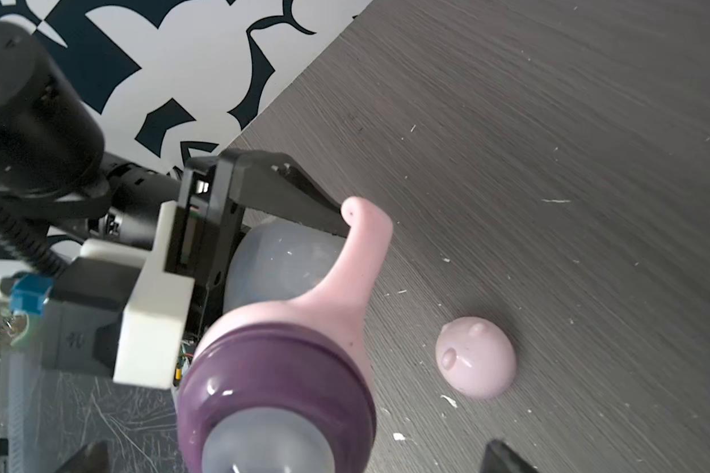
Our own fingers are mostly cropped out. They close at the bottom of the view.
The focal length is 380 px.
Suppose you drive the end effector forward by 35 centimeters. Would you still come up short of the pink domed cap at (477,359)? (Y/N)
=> N.
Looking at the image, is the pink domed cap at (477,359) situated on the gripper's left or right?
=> right
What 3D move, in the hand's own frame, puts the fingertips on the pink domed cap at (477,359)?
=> 14.8 centimeters to the right / 14.0 centimeters down / 18.5 centimeters forward.
